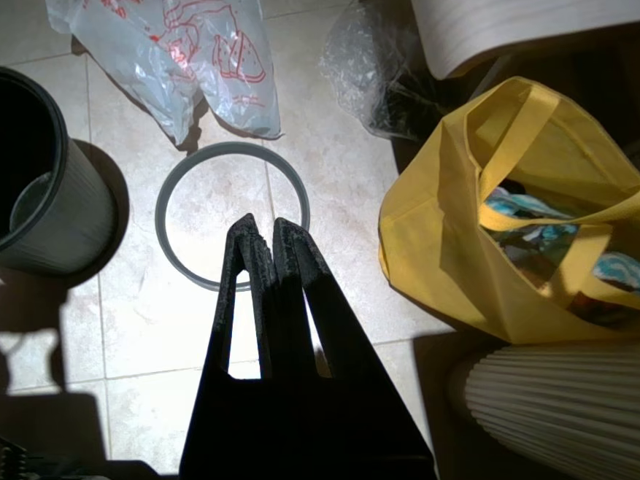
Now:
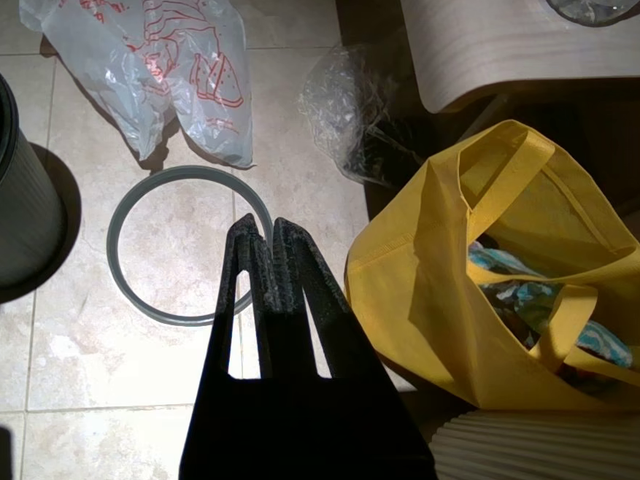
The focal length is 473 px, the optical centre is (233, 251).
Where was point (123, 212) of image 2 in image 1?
[167, 194]
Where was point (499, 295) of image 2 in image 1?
[525, 237]
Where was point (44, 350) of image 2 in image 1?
[114, 325]
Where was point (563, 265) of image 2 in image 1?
[587, 202]
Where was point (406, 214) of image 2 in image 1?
[427, 171]
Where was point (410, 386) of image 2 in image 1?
[449, 328]
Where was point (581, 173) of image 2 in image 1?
[586, 120]
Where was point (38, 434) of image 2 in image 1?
[118, 397]
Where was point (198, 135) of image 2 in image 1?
[226, 113]
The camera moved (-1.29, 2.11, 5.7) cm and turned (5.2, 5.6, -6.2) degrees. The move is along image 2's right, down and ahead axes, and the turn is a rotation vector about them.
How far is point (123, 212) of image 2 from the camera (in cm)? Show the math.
In image 1: (167, 194)
Lens distortion: small
Without the rotation = (167, 194) rotated by (-5.2, -5.6, 6.2) degrees = (124, 227)
Shift in y = 227 − 212 = 15 px
Pixels from centre = 227 − 251 = -24 px
Depth = (focal length × move down − pixels from centre × move ahead) ÷ shift = (473 × 2.11 − (-24) × 5.7) ÷ 15 = (998.03 − (-136.8)) ÷ 15 = 1134.83 ÷ 15 = 75.7 cm
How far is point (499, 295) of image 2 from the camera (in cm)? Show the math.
In image 1: (525, 237)
Lens distortion: small
Without the rotation = (525, 237) rotated by (-5.2, -5.6, 6.2) degrees = (463, 307)
Shift in x = 463 − 499 = -36 px
Pixels from centre = 463 − 233 = 230 px
Depth = (focal length × move right − pixels from centre × move ahead) ÷ shift = (473 × (-1.29) − 230 × 5.7) ÷ (-36) = (-610.17 − 1311) ÷ (-36) = -1921.17 ÷ (-36) = 53.4 cm
